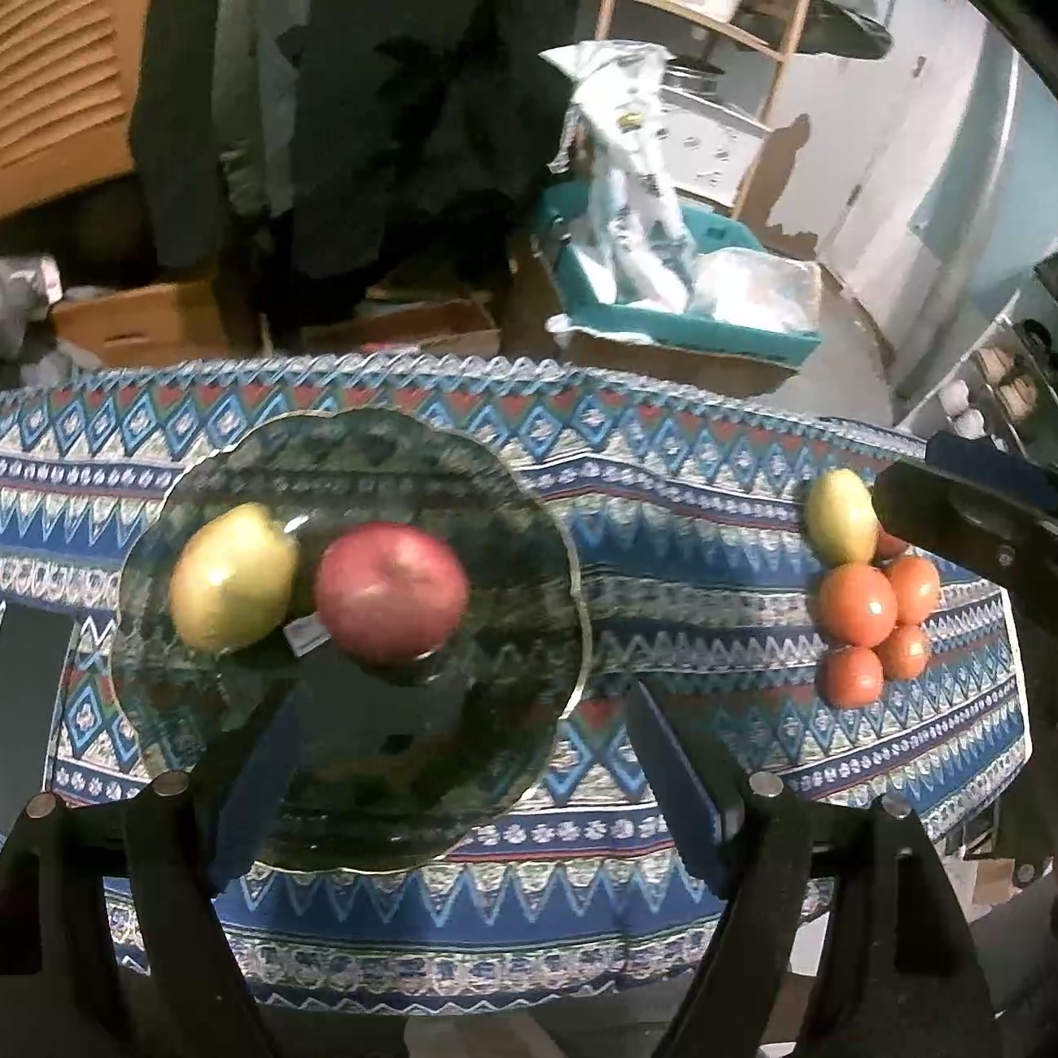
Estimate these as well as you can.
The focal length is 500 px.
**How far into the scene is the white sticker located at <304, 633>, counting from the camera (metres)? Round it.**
0.27

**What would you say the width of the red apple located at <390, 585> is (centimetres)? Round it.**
7

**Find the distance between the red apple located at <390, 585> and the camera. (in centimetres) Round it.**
22

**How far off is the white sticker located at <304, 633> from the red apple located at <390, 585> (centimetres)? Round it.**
8

